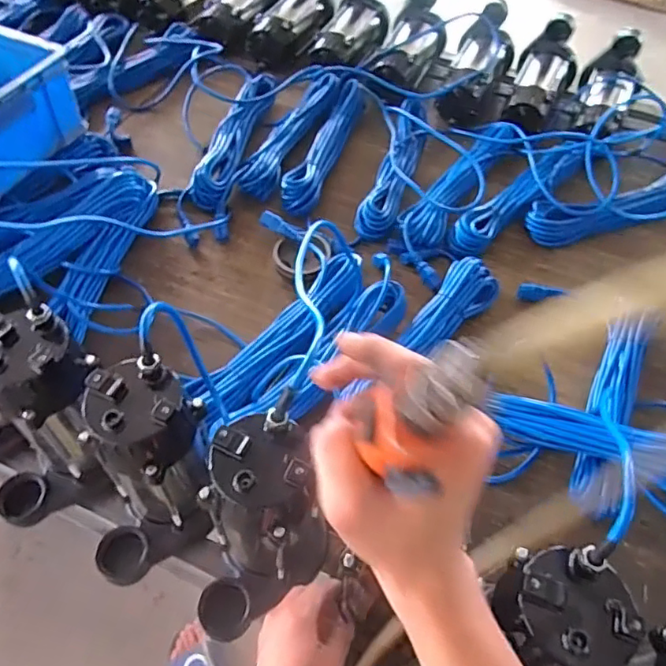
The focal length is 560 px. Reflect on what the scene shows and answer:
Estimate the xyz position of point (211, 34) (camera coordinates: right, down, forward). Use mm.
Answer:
(-273, -673, 1239)

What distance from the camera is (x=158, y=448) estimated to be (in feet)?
1.666

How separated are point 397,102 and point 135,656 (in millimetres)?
1399

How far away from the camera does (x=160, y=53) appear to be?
120.4 centimetres

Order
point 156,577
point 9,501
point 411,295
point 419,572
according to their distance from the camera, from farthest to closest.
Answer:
point 156,577
point 411,295
point 9,501
point 419,572

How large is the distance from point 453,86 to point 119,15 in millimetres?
804

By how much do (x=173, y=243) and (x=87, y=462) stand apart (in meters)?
0.411

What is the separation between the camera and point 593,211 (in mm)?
949

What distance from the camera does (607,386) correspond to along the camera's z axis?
0.764 metres

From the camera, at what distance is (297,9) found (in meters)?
1.271

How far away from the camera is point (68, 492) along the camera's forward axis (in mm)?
649

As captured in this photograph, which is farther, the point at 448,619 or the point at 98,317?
the point at 98,317

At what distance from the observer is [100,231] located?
2.806 ft

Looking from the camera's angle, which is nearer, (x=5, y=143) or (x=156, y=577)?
(x=5, y=143)

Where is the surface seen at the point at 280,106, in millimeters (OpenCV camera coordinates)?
(-110, -469, 1145)

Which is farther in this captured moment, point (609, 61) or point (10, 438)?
point (609, 61)

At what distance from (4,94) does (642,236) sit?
1067 millimetres

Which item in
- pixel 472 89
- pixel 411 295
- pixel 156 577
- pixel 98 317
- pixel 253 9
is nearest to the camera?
pixel 98 317

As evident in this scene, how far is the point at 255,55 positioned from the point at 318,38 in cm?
14.9

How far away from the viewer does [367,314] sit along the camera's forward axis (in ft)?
2.592

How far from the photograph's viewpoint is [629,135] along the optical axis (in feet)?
3.419

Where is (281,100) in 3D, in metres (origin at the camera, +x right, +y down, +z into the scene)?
(-0.107, -0.485, 1.152)

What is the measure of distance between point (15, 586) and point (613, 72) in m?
1.836
